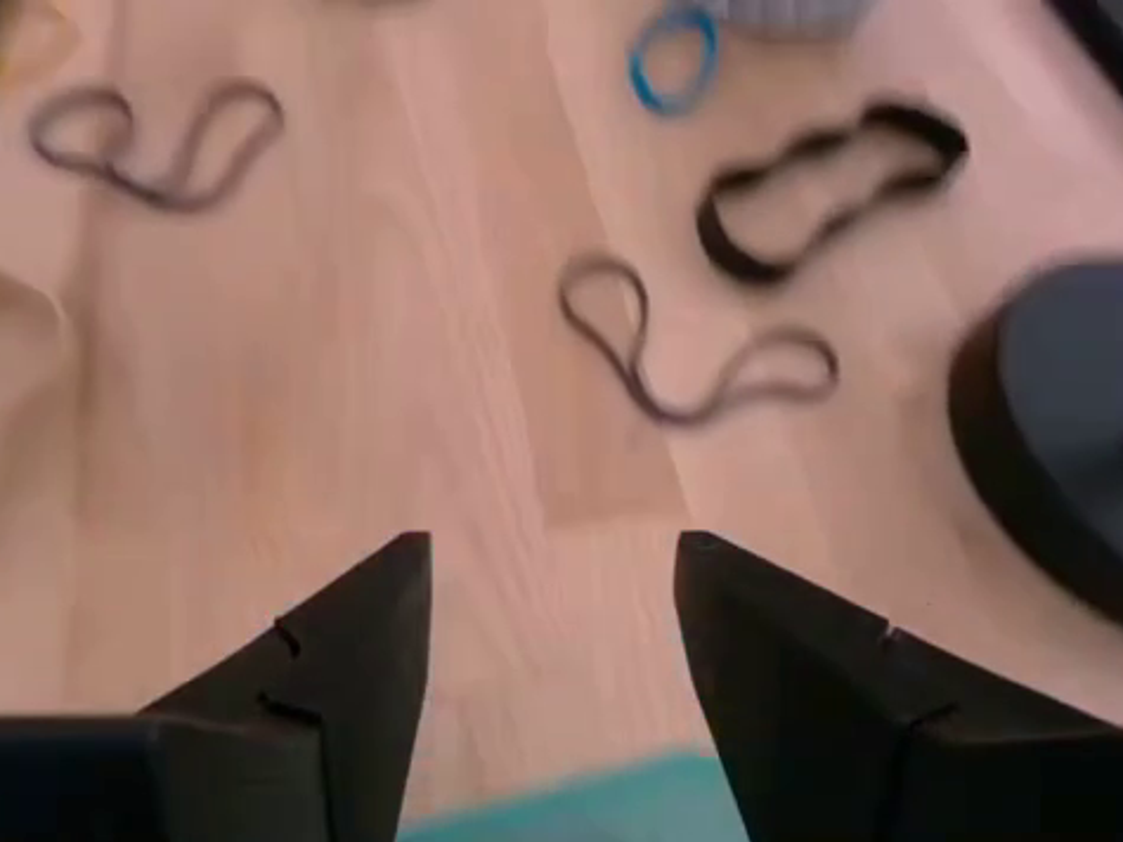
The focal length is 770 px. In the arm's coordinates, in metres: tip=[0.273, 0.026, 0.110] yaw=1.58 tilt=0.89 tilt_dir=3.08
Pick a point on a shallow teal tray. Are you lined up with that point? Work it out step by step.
Shallow teal tray: pixel (648, 807)
Spot straight below the gripper: (479, 714)
Error right in the picture ≈ 0.047 m
Error up in the picture ≈ -0.023 m
Picture right, in the arm's axes = (cos(yaw), sin(yaw)) = (cos(1.58), sin(1.58)) = (-0.009, 1.000)
Picture up, in the arm's axes = (-sin(yaw), cos(yaw)) = (-1.000, -0.009)
Move = error right × picture right + error up × picture up = 0.047 × (-0.009, 1.000) + (-0.023) × (-1.000, -0.009) = (0.023, 0.047) m
Goal = tip + move = (0.273, 0.026) + (0.023, 0.047) = (0.296, 0.073) m
Distance to move = √(0.023² + 0.047²) = 0.052 m
Lined up (within 0.02 m)? 0.052 ≥ 0.02, so no
